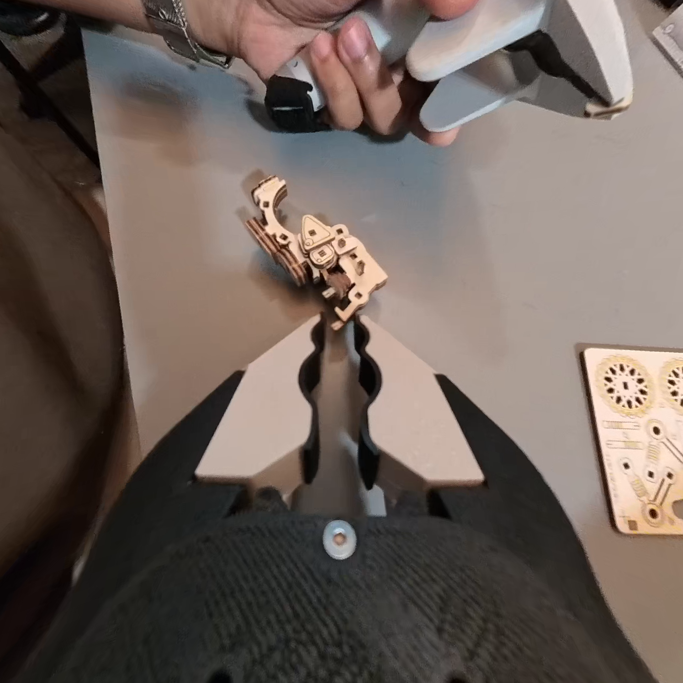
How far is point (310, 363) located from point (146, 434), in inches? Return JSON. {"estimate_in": 3.8}
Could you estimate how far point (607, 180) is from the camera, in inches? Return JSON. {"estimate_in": 7.7}
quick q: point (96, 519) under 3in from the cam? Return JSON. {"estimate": false}
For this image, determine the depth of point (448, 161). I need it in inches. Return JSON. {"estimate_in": 7.6}
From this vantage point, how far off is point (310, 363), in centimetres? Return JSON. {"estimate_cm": 10.1}
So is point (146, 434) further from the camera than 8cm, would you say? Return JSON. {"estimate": true}
